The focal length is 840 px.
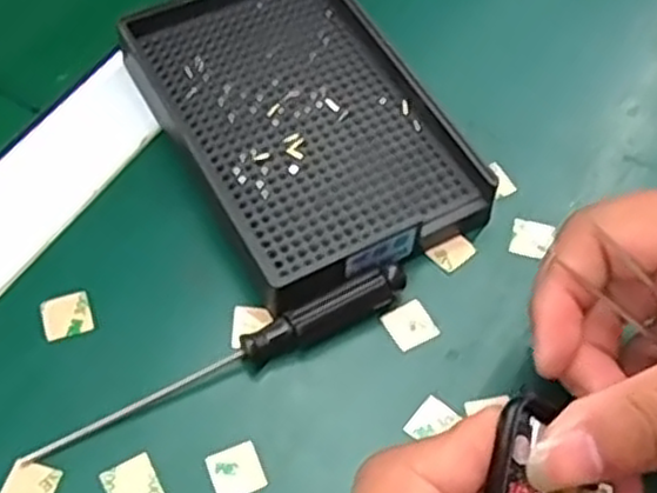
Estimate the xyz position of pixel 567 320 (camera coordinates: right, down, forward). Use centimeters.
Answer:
(6.9, 2.1, 24.1)

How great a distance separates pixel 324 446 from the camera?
266mm

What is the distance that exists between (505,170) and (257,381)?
128 millimetres

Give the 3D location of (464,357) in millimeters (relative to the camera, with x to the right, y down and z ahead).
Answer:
(46, 37, 283)

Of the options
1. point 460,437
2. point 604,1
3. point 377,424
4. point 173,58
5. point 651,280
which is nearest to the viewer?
point 460,437

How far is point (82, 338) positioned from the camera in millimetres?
283

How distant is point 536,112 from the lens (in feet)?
1.12

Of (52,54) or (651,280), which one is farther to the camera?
(52,54)

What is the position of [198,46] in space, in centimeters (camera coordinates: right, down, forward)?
(-5.2, -7.9, 33.6)

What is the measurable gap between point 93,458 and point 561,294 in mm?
150

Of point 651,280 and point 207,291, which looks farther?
point 207,291

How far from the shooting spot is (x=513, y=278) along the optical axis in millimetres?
300

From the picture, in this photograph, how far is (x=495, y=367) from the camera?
11.08 inches

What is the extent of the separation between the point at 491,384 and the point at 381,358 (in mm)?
38

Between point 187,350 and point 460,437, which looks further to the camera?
point 187,350

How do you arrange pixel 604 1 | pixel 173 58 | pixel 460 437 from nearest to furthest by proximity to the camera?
pixel 460 437, pixel 173 58, pixel 604 1

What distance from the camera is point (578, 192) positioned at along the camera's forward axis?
1.053 feet

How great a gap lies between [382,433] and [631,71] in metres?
0.20

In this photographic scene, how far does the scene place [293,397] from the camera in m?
0.27

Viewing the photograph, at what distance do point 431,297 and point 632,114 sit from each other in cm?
12.5

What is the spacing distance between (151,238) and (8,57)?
2.927ft

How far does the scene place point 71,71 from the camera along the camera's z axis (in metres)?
1.09

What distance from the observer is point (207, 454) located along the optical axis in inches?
10.36
